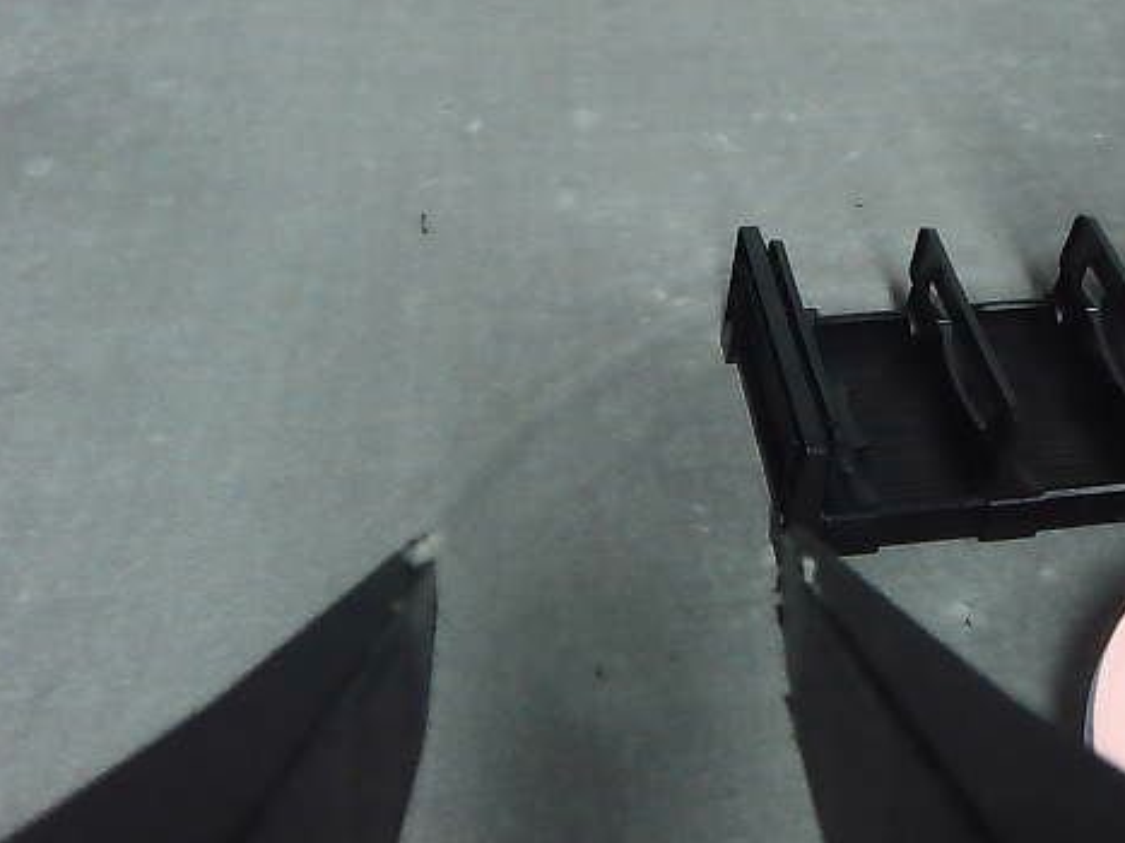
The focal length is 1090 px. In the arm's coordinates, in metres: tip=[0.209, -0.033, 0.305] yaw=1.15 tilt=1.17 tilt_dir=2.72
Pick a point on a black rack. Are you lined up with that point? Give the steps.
Black rack: at (1104, 401)
Where the gripper would land if lowered vertically: below the picture
Gap right in the picture ≈ 0.216 m
Gap up in the picture ≈ 0.249 m
Picture right, in the arm's axes = (cos(yaw), sin(yaw)) = (cos(1.15), sin(1.15)) = (0.408, 0.913)
Picture up, in the arm's axes = (-sin(yaw), cos(yaw)) = (-0.913, 0.408)
Move = gap right × picture right + gap up × picture up = 0.216 × (0.408, 0.913) + 0.249 × (-0.913, 0.408) = (-0.139, 0.299) m
Goal = tip + move = (0.209, -0.033) + (-0.139, 0.299) = (0.070, 0.266) m
Distance to move = √((-0.139)² + 0.299²) = 0.330 m
Lined up (within 0.02 m)? 0.330 ≥ 0.02, so no
